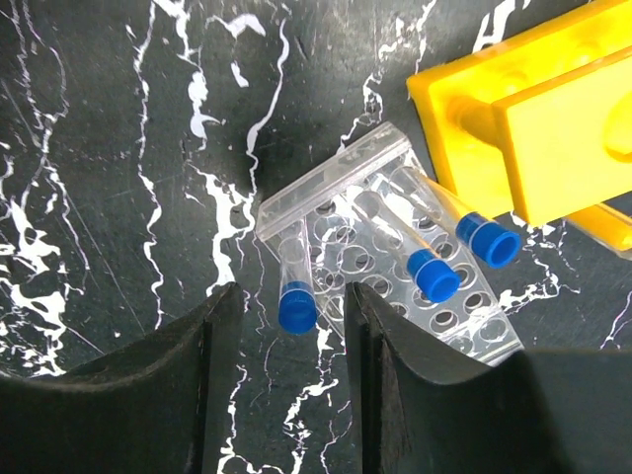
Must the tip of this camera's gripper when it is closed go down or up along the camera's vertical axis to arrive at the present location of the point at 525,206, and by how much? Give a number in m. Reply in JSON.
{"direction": "up", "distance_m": 0.028}

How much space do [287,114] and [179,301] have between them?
0.118 metres

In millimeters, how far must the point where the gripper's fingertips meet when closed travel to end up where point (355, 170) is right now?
59

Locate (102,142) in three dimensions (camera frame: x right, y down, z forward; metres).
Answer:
(-0.100, -0.044, 0.199)

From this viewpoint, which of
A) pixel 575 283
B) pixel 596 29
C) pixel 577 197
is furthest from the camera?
pixel 575 283

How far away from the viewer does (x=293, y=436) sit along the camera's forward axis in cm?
28.5

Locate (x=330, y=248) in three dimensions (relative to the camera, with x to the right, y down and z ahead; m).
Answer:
(0.007, 0.006, 0.210)

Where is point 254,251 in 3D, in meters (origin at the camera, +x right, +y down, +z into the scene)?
(-0.033, 0.008, 0.226)

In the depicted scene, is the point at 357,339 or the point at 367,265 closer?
the point at 357,339

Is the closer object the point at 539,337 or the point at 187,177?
the point at 187,177

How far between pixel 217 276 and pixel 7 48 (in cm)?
13.7

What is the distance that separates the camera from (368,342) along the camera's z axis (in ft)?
0.297

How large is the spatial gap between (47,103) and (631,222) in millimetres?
237

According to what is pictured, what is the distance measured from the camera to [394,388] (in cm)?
6.0

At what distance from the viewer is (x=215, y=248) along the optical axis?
225mm

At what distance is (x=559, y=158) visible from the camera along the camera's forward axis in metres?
0.120

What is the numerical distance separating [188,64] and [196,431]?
0.520 feet

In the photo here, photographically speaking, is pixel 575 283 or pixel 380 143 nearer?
pixel 380 143

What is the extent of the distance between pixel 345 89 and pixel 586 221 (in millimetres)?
113

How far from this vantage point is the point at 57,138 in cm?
19.7

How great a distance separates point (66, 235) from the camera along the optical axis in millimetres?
217

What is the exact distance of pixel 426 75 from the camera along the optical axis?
0.190 meters

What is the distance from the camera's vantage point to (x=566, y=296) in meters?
0.250

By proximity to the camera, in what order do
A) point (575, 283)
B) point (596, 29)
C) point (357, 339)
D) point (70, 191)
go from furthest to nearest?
point (575, 283) → point (70, 191) → point (596, 29) → point (357, 339)

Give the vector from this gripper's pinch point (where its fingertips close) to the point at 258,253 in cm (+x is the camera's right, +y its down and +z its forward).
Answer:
(-2.2, -1.0, 7.7)

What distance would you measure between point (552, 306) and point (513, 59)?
0.488 feet

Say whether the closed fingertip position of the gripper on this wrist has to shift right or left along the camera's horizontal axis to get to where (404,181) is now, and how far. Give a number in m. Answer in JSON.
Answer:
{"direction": "right", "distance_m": 0.045}
